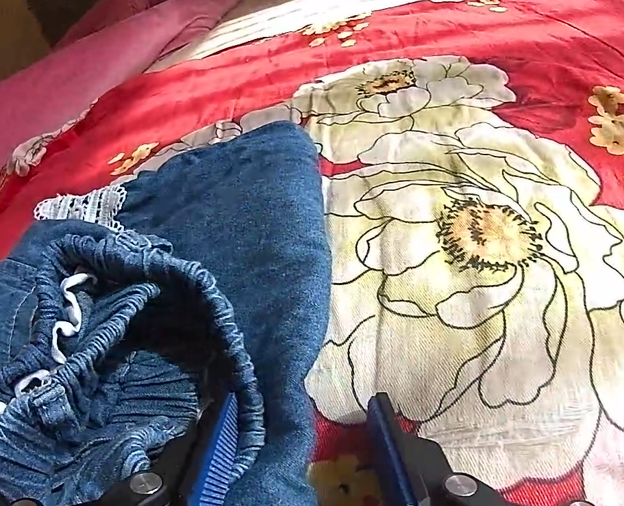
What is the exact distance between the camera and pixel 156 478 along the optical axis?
7.0 cm

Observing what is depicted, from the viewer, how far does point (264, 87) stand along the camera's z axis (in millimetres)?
350

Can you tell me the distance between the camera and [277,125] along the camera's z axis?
0.206m

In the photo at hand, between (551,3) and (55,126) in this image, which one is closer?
(551,3)

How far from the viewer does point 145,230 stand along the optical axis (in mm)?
182

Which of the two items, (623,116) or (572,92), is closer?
(623,116)

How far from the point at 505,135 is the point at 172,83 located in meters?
0.395

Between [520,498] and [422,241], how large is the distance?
0.329 feet

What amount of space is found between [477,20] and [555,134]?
0.768 feet

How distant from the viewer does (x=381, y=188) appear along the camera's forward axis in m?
0.188

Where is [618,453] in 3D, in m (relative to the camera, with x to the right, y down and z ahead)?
(0.082, 0.050, 0.079)

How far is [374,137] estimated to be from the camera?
222mm

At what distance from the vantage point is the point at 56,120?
56.6 cm

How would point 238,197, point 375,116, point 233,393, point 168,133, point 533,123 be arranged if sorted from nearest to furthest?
point 233,393 < point 238,197 < point 533,123 < point 375,116 < point 168,133

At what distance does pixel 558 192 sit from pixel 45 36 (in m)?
2.537

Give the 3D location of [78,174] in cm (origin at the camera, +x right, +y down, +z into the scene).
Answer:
(-22.0, -8.1, 35.3)

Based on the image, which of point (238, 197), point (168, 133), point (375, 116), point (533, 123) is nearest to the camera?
point (238, 197)

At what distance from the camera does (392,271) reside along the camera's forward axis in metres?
0.153

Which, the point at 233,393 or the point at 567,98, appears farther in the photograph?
the point at 567,98

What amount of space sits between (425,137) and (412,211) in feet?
0.199

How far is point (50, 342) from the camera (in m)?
0.134

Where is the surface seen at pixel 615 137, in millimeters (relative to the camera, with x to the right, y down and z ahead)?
(157, -66, 172)

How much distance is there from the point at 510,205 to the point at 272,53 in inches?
14.30
